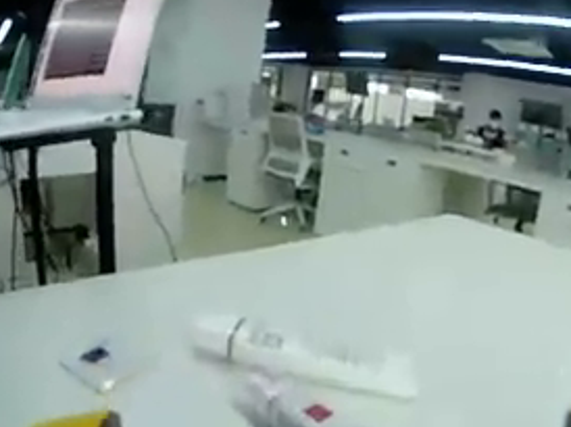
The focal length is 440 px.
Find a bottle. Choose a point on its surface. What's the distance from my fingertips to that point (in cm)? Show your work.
Where the fingertips would meet: pixel (373, 407), depth ≈ 12.8 cm
Bottle: pixel (230, 338), depth ≈ 33.7 cm
Ahead = object depth − fingertip depth = 33.7 − 12.8 = 20.9 cm
Right of the fingertips ≈ -9.6 cm
Down from the fingertips ≈ 3.2 cm
Distance = √(ahead² + right² + down²) = √(20.9² + (-9.6)² + 3.2²) = 23.2 cm
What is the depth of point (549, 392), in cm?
33.9
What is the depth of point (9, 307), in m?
0.348
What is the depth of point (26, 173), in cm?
140.3
